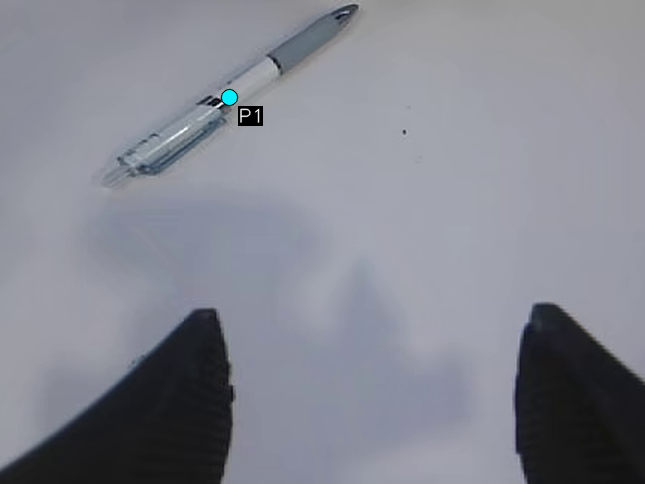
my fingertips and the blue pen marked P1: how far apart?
About 23.2 cm
